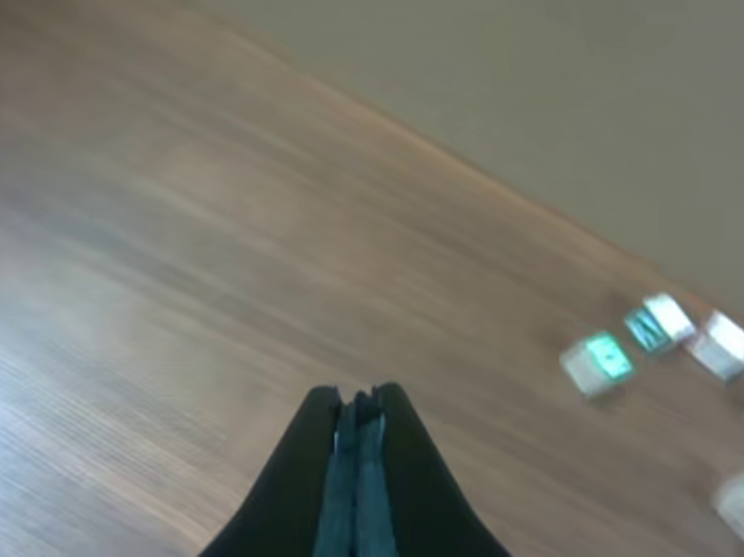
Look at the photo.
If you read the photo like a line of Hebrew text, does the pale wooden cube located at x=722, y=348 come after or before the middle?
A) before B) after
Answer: A
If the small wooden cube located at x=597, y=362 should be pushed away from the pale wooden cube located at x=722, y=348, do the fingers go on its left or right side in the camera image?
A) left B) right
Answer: B
